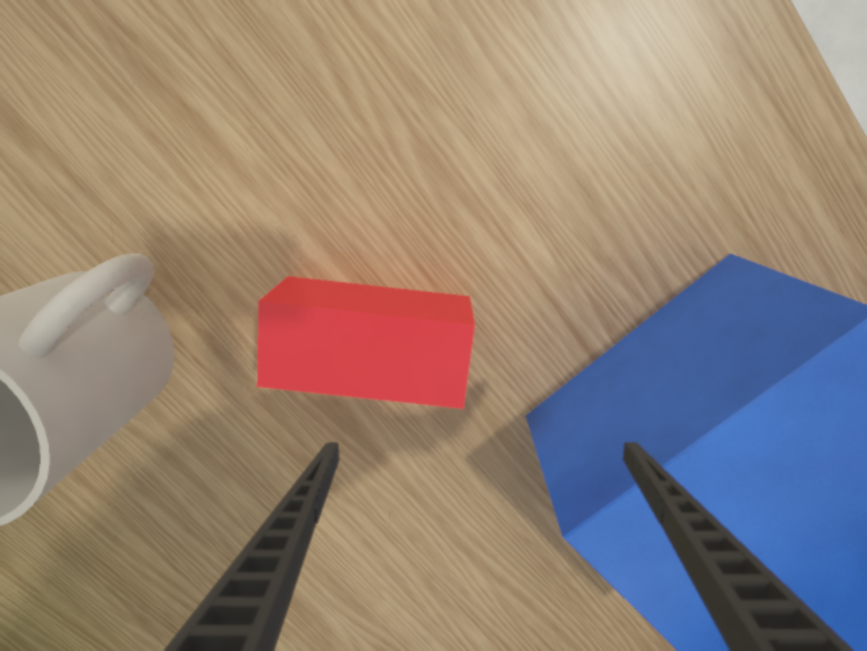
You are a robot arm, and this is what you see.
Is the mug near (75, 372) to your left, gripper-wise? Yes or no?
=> Yes.
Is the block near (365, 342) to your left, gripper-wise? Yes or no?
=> Yes.
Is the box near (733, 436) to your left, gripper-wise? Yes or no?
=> No.
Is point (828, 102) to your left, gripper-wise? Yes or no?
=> No.
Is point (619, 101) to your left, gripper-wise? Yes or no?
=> No.
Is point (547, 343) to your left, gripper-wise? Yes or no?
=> No.
